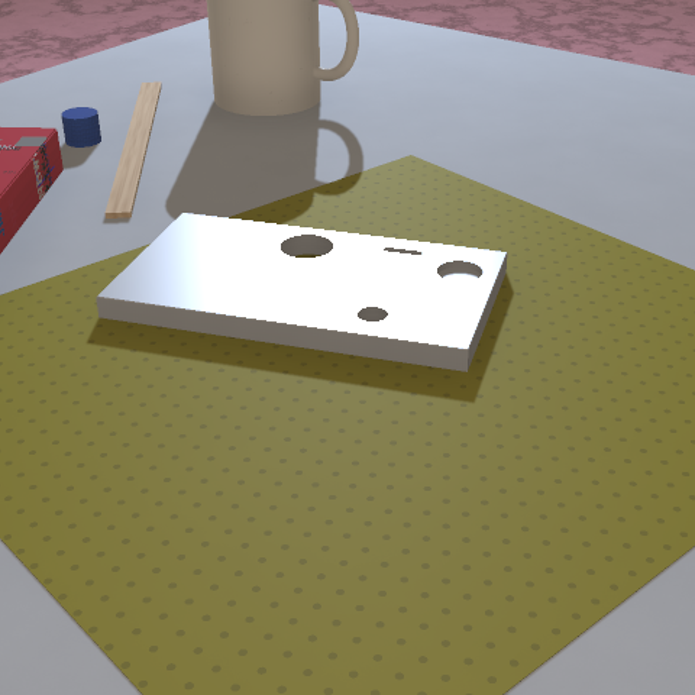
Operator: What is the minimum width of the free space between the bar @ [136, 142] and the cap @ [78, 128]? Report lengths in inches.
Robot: Around 0.8 inches
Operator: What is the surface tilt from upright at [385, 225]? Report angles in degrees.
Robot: Around 90 deg
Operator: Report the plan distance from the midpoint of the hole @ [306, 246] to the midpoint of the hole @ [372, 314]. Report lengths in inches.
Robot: Around 3.5 inches
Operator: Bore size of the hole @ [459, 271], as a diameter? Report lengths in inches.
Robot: Around 1.0 inches
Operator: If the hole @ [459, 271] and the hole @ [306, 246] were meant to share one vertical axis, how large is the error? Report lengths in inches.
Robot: Around 3.6 inches
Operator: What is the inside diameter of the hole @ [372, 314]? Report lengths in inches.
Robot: Around 0.6 inches
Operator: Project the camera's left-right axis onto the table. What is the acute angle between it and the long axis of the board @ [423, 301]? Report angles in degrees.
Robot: Around 17 deg
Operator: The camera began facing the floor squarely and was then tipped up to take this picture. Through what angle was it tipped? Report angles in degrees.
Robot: Around 59 deg
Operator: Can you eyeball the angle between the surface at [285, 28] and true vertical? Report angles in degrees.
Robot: Around 0 deg
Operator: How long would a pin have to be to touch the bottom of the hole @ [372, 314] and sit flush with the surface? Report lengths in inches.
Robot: Around 0.3 inches
